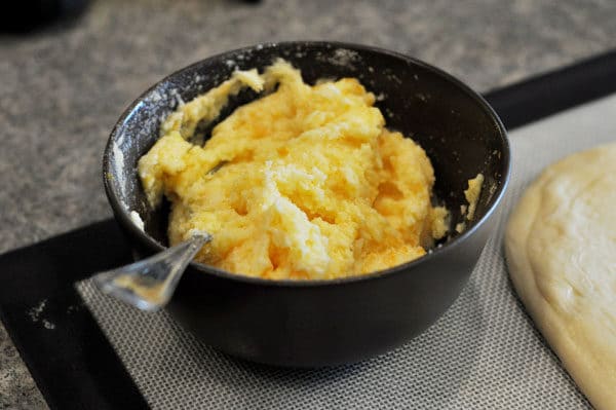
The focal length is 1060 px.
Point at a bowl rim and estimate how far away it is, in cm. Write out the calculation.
Position in the image: (309, 284)
Edge pixels: (103, 179), (509, 163)
Size in the image = sqrt((509 - 103)**2 + (179 - 163)**2) = 406 px
Physical size ~ 15.5 cm
Distance from the camera = focal length * physical size / size in the image = 1060 * 15.5 / 406 = 40.5 cm
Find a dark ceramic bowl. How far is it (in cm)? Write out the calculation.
Position in the image: (337, 300)
Edge pixels: (143, 254), (506, 161)
Size in the image = sqrt((506 - 143)**2 + (254 - 161)**2) = 375 px
Physical size ~ 14.6 cm
Distance from the camera = focal length * physical size / size in the image = 1060 * 14.6 / 375 = 41.3 cm
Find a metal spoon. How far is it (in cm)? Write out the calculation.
Position in the image: (151, 275)
Edge pixels: (111, 295), (210, 240)
Size in the image = sqrt((210 - 111)**2 + (295 - 240)**2) = 113 px
Physical size ~ 4.1 cm
Distance from the camera = focal length * physical size / size in the image = 1060 * 4.1 / 113 = 38.5 cm
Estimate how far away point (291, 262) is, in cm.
41.0
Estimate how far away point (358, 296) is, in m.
0.387
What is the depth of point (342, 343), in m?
0.406
